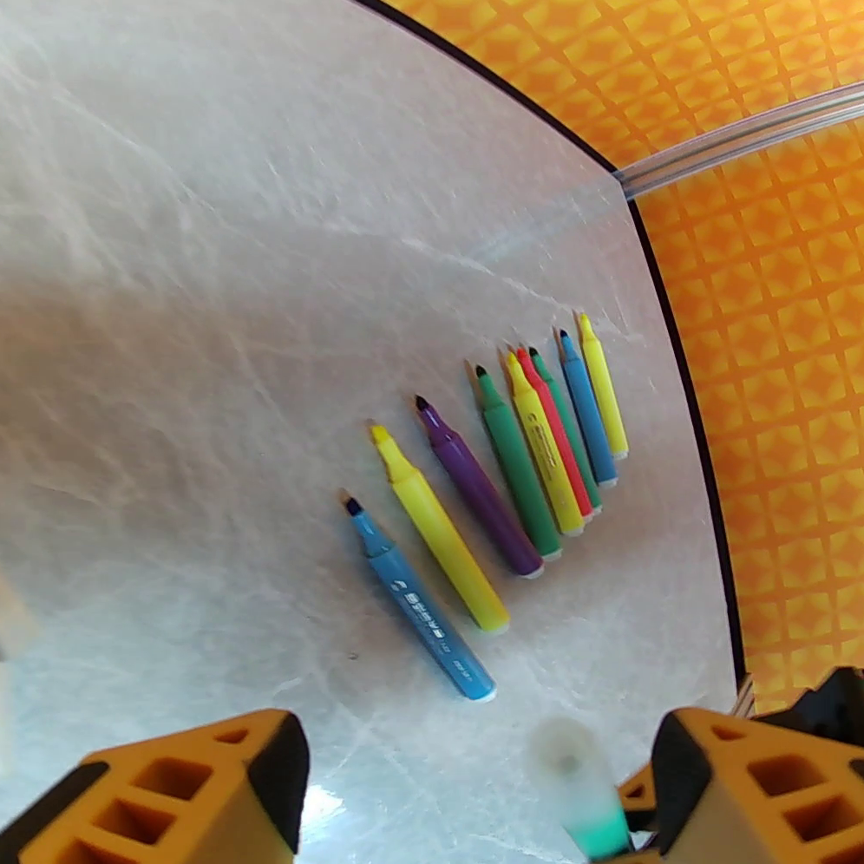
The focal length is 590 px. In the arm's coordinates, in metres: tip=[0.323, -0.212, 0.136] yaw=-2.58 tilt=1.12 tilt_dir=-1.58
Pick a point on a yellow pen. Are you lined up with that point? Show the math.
Yellow pen: at (413, 491)
Going straight down, the gripper lands at: (162, 672)
Gap right in the image ≈ 0.108 m
Gap up in the image ≈ 0.089 m
Image right, in the arm's axes = (cos(yaw), sin(yaw)) = (cos(-2.58), sin(-2.58)) = (-0.846, -0.533)
Image up, in the arm's axes = (-sin(yaw), cos(yaw)) = (0.533, -0.846)
Move = gap right × image right + gap up × image up = 0.108 × (-0.846, -0.533) + 0.089 × (0.533, -0.846) = (-0.044, -0.133) m
Target = tip + move = (0.323, -0.212) + (-0.044, -0.133) = (0.279, -0.345) m
Distance to move = √((-0.044)² + (-0.133)²) = 0.140 m
Lined up (within 0.02 m)? 0.140 ≥ 0.02, so no
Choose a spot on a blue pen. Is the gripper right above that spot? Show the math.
Blue pen: at (394, 571)
Going straight down, the gripper lands at: (162, 672)
Gap right in the image ≈ 0.097 m
Gap up in the image ≈ 0.050 m
Image right, in the arm's axes = (cos(yaw), sin(yaw)) = (cos(-2.58), sin(-2.58)) = (-0.846, -0.533)
Image up, in the arm's axes = (-sin(yaw), cos(yaw)) = (0.533, -0.846)
Move = gap right × image right + gap up × image up = 0.097 × (-0.846, -0.533) + 0.050 × (0.533, -0.846) = (-0.055, -0.094) m
Target = tip + move = (0.323, -0.212) + (-0.055, -0.094) = (0.268, -0.306) m
Distance to move = √((-0.055)² + (-0.094)²) = 0.109 m
Lined up (within 0.02 m)? 0.109 ≥ 0.02, so no
